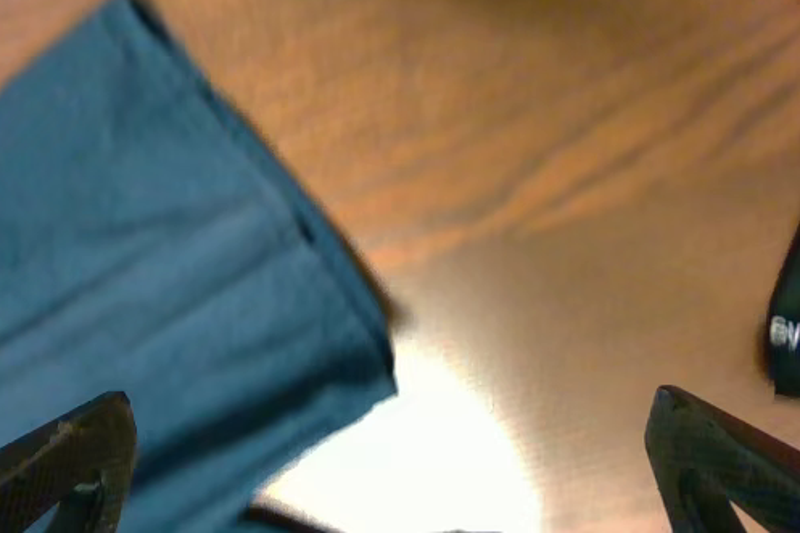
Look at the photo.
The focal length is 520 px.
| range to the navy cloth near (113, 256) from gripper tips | 250 mm |
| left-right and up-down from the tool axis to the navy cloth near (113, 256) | left 154 mm, down 58 mm |
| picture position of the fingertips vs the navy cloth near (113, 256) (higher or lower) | lower |
